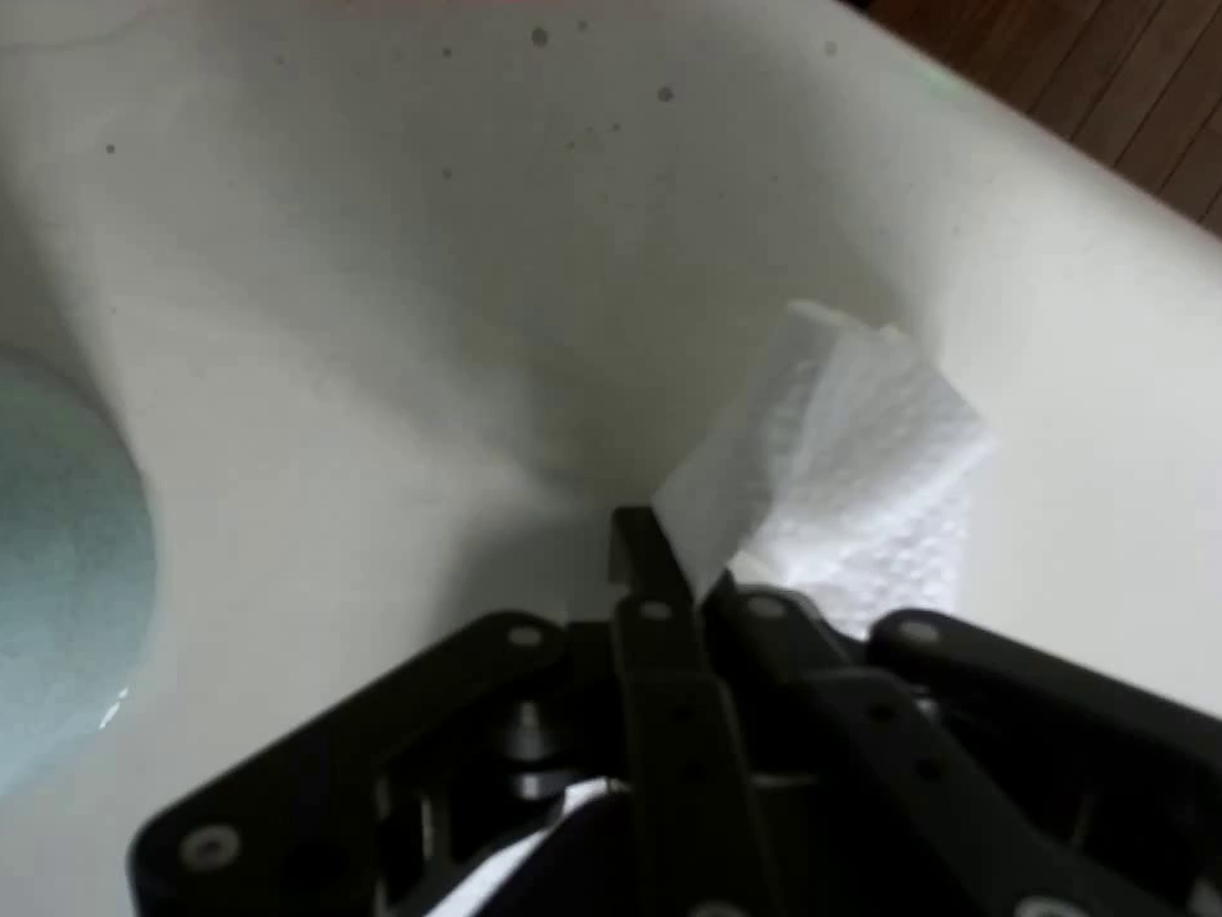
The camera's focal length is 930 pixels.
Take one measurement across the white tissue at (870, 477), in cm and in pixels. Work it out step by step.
Real size ≈ 4.8 cm
Edges: (706, 439), (969, 501)
Size in pixels = √((969 - 706)² + (501 - 439)²) = 270 px
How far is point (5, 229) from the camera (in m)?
0.176
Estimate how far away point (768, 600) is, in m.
0.130
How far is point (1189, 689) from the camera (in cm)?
16.8
